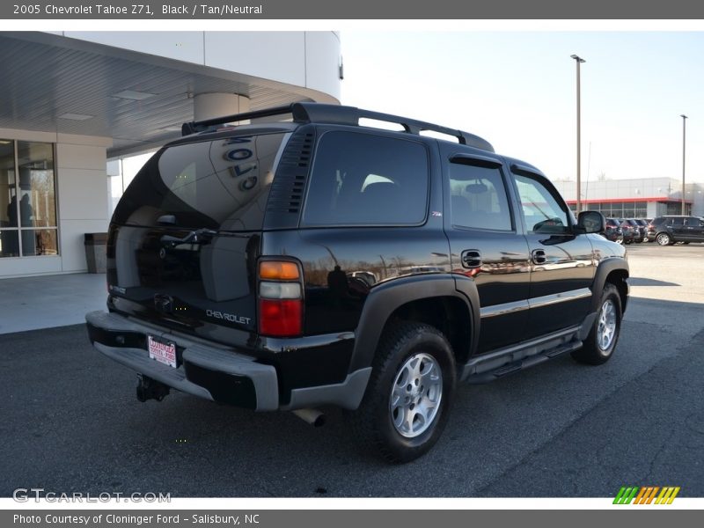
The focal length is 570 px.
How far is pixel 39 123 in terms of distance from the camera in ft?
43.0

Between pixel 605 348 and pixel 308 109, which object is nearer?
pixel 308 109

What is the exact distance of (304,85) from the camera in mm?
9664

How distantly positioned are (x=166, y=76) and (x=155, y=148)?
10.2 metres

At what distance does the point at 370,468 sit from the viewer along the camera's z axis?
338cm

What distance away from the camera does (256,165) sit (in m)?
3.12

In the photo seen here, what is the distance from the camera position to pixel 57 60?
836 cm

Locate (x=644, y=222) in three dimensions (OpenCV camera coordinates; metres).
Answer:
(16.77, -2.40, 32.56)

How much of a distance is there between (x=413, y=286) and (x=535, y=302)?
1.56 m

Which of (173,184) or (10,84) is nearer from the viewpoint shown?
(173,184)

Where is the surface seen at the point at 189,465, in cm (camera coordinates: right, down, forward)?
(-97, 120, 339)

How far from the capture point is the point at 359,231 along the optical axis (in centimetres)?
319

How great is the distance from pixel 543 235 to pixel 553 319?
27.9 inches

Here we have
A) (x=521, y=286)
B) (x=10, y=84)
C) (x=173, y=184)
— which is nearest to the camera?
(x=173, y=184)

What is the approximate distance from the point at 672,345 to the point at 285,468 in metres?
5.29

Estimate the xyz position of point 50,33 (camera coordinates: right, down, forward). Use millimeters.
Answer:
(-3638, -2777, 6855)

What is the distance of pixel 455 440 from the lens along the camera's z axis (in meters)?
3.83

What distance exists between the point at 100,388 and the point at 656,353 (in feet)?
18.7

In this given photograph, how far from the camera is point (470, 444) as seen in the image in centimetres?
375

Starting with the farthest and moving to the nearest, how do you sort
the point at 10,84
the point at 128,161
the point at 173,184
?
the point at 128,161 → the point at 10,84 → the point at 173,184

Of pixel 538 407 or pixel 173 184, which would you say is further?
pixel 538 407

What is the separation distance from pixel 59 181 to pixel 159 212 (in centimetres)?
1249

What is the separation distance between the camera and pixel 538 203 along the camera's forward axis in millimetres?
4844
